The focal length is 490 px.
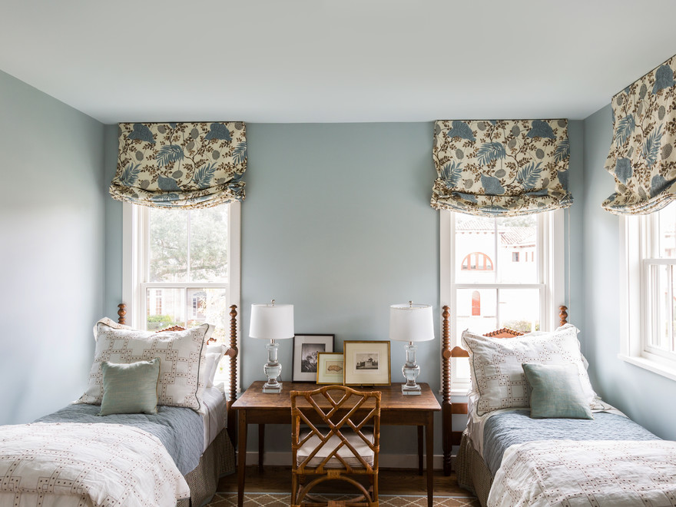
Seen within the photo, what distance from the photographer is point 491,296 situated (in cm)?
374

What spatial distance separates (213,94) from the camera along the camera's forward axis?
3.12 metres

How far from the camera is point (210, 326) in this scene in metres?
3.32

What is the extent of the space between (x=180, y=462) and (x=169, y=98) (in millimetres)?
2199

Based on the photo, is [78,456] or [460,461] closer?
[78,456]

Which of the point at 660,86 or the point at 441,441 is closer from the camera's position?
the point at 660,86

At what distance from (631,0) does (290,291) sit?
2692mm

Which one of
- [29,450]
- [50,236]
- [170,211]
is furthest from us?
[170,211]

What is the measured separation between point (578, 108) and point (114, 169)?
11.2 ft

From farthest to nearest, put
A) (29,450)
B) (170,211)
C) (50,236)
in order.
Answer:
(170,211)
(50,236)
(29,450)

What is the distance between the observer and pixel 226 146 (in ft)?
12.2

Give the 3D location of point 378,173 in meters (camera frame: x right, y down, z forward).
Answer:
(0.30, -0.60, 3.71)

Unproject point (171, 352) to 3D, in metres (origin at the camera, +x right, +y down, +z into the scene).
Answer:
(-1.04, 0.62, 3.13)

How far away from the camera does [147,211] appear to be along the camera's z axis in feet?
12.8

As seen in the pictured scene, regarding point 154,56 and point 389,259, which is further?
point 389,259

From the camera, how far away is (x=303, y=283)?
373 cm

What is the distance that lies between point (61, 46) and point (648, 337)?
12.0 ft

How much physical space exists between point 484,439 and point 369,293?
130 centimetres

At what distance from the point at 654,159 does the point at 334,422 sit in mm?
2401

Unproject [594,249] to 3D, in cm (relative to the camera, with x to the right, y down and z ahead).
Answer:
(181, -3, 343)

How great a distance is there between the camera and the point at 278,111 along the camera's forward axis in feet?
11.4

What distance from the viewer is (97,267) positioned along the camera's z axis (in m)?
3.73

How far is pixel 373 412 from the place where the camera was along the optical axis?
2629 mm
